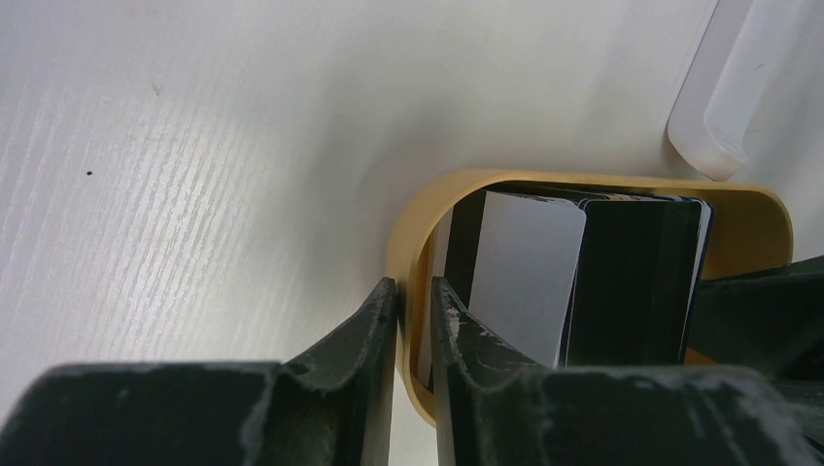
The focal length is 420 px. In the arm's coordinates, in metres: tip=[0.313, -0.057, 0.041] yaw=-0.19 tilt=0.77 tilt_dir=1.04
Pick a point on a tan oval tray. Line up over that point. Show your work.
Tan oval tray: at (750, 235)
Going straight down, the gripper lands at: (413, 286)
Offset right in the picture ≈ 0.180 m
Offset up in the picture ≈ 0.006 m
Picture right, in the arm's axes = (cos(yaw), sin(yaw)) = (cos(-0.19), sin(-0.19)) = (0.982, -0.189)
Picture up, in the arm's axes = (-sin(yaw), cos(yaw)) = (0.189, 0.982)
Move = offset right * picture right + offset up * picture up = 0.180 * (0.982, -0.189) + 0.006 * (0.189, 0.982) = (0.178, -0.028) m
New position = tip + move = (0.313, -0.057) + (0.178, -0.028) = (0.491, -0.085) m
Length of the move = sqrt(0.178^2 + (-0.028)^2) = 0.180 m
Lined up already (within 0.02 m)? 0.180 >= 0.02, so no
